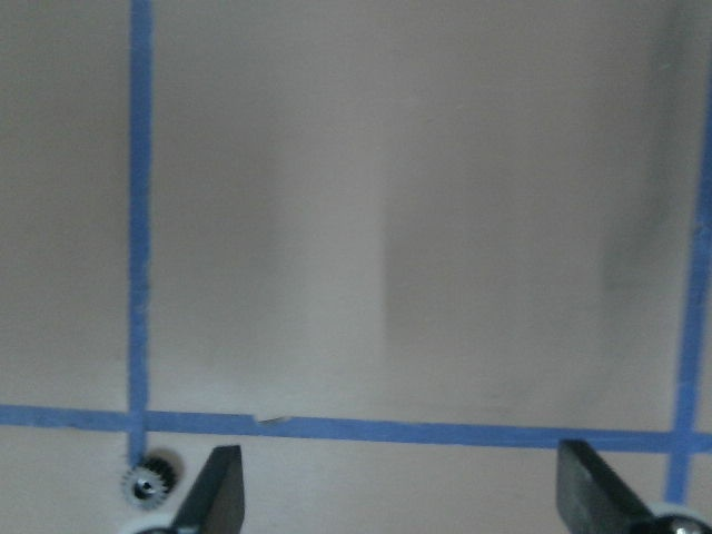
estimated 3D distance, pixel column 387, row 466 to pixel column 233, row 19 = 20.7 cm
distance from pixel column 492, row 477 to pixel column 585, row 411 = 5.1 cm
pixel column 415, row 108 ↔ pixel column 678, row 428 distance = 18.2 cm
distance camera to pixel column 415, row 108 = 21.8 cm
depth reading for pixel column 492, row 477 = 23.5 cm
